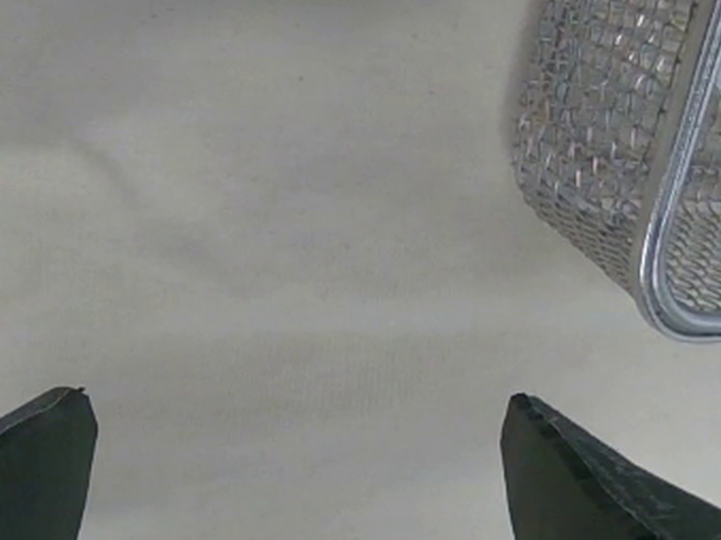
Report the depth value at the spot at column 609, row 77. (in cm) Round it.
Around 20 centimeters.
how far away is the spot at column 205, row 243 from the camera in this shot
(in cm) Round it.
Around 22 centimeters.
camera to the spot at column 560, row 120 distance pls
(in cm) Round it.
Around 21 centimeters.
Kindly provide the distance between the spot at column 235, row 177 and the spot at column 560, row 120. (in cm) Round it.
Around 8 centimeters.
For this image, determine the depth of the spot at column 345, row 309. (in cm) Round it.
Around 25 centimeters.
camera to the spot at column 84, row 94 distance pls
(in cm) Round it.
Around 20 centimeters.
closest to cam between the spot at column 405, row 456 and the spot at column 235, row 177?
The spot at column 235, row 177.
